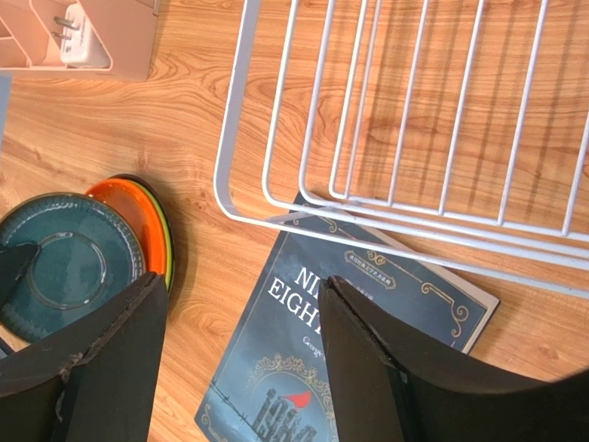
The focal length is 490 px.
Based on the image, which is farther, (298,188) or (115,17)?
(115,17)

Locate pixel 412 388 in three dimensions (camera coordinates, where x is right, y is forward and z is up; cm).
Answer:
(1.5, 6.6, -2.2)

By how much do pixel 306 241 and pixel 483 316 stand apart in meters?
0.12

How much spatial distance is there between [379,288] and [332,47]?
0.575ft

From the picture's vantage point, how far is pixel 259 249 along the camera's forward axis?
381 mm

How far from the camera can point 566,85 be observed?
10.77 inches

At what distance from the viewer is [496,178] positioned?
0.29m

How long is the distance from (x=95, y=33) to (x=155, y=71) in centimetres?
6.6

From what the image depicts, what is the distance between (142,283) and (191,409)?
32.4 cm

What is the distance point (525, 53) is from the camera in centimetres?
28.5

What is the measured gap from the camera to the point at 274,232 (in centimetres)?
37.5

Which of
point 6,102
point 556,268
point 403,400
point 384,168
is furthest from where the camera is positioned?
point 6,102

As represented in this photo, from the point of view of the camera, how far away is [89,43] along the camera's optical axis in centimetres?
42.4

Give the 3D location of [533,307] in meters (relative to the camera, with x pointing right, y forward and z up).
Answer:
(0.128, 0.276, -0.047)

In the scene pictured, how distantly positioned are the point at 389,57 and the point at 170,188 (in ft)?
0.74

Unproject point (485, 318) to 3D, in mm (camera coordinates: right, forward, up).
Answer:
(98, 263, -51)

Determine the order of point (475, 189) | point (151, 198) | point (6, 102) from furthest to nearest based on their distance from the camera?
point (6, 102) → point (151, 198) → point (475, 189)

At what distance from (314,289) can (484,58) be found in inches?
6.86

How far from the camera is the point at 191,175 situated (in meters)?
0.43

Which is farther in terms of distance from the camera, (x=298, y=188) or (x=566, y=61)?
(x=298, y=188)

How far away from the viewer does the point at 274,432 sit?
34.2cm

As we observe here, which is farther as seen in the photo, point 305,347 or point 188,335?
point 188,335

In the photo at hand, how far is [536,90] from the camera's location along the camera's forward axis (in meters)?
0.28
